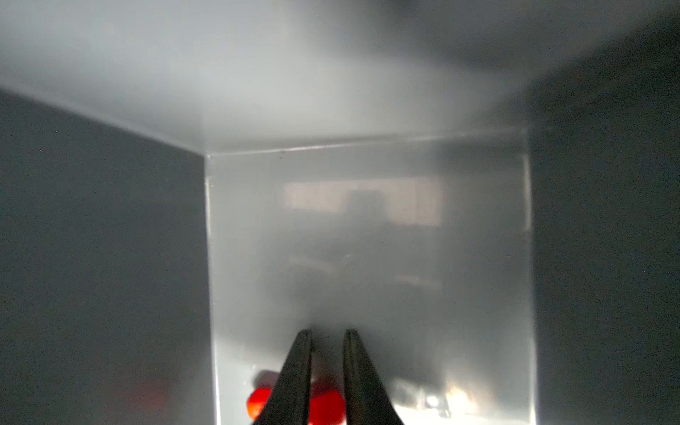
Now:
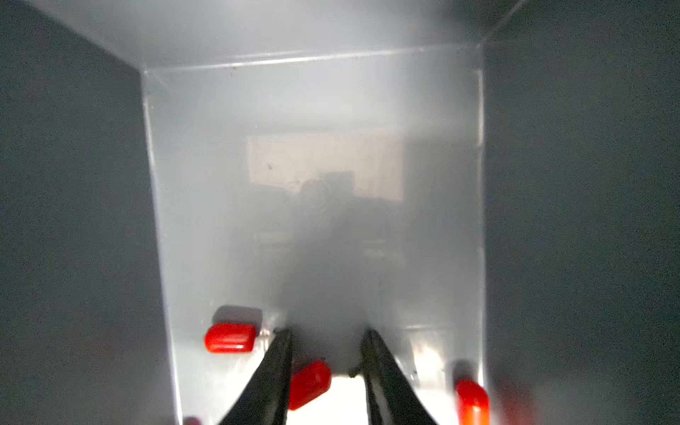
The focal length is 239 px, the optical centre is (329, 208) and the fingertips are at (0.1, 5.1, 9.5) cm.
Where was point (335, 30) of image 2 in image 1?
[382, 123]
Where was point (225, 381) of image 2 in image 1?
out of view
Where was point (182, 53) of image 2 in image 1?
[240, 141]
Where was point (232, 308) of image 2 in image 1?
[272, 373]
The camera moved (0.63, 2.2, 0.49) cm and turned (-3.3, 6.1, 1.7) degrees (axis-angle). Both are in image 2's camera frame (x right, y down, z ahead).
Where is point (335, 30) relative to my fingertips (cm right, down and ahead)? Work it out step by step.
Match in image 1: (382, 123)
Lens distortion: small
Without the rotation = (382, 123) rotated by (3.3, -6.1, -1.7) degrees = (354, 108)
Disparity in y = 108 - 30 = 78 px
Pixels from centre = 108 - 208 = -100 px
Depth = (focal length * move down - pixels from centre * move ahead) / disparity = (239 * 2.2 - (-100) * 0.49) / 78 = (525.8 - (-49)) / 78 = 574.8 / 78 = 7.4 cm
Right of the camera ~ 0.2 cm
Down from the camera ~ -5.1 cm
From the fingertips = (right, down, depth) - fingertips = (0.2, -5.1, 7.4) - (0.1, 5.1, 9.5) = (0.1, -10.2, -2.1) cm
Between the fingers? no
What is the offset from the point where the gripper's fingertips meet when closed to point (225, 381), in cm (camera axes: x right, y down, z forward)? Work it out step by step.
Match in image 1: out of view, so can't triangulate
Depth ~ 9.6 cm
Right of the camera ~ -4.2 cm
Down from the camera ~ 6.5 cm
From the fingertips = (right, down, depth) - fingertips = (-4.2, 6.5, 9.6) - (0.1, 5.1, 9.5) = (-4.3, 1.4, 0.1) cm
Between the fingers? maybe
